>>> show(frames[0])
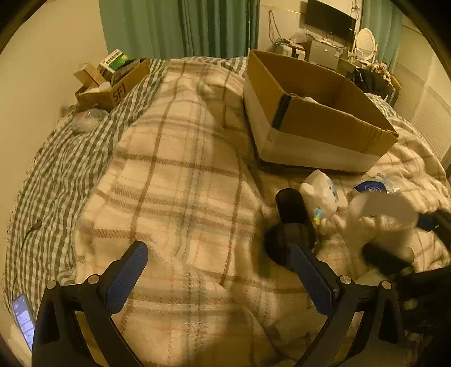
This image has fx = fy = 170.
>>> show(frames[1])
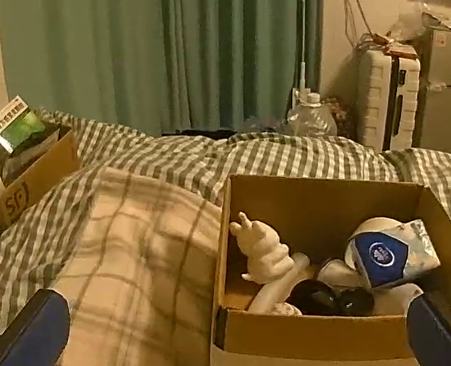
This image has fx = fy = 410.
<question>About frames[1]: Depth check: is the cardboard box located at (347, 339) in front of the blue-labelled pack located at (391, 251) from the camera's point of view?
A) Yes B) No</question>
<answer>A</answer>
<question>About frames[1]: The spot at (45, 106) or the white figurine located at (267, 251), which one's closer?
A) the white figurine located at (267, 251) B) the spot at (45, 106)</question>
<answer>A</answer>
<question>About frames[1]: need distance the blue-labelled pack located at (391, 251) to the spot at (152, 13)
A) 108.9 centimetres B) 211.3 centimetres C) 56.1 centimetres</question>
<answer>B</answer>
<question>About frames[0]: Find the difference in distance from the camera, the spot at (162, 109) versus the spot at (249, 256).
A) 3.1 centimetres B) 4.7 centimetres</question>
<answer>B</answer>
